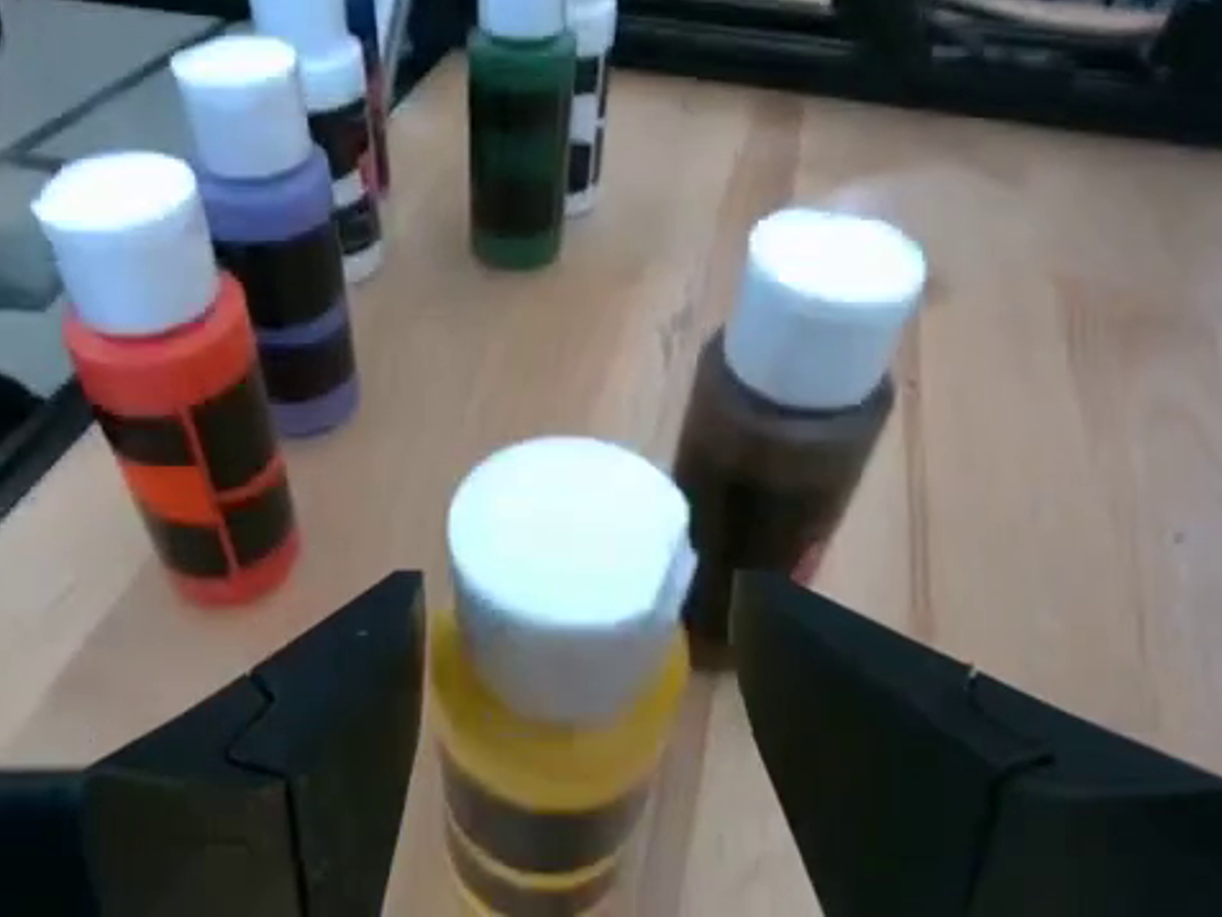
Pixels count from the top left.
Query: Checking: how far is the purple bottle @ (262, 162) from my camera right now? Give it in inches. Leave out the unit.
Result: 7.1
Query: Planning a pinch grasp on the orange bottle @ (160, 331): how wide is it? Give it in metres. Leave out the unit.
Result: 0.030
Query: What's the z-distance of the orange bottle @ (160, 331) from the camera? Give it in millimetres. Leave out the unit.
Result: 144
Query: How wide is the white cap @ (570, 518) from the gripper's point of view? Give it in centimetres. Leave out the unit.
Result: 2.4
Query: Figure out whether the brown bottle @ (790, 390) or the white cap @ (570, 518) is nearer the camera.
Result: white cap
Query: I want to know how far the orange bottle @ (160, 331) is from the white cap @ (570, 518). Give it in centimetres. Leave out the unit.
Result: 9.2
